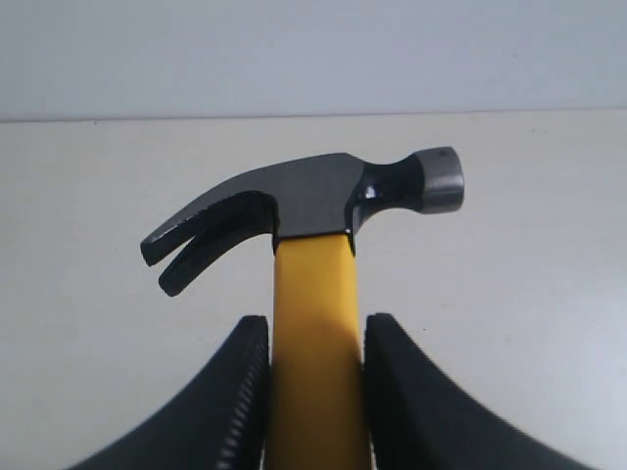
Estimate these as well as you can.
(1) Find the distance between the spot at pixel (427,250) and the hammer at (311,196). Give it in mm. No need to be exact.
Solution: 285
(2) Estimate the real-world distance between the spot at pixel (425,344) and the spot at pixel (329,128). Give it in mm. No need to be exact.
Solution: 191
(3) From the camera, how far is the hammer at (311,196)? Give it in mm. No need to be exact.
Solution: 125
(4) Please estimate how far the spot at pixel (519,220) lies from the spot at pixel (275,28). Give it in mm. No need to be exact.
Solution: 251
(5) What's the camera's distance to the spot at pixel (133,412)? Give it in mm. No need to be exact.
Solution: 333
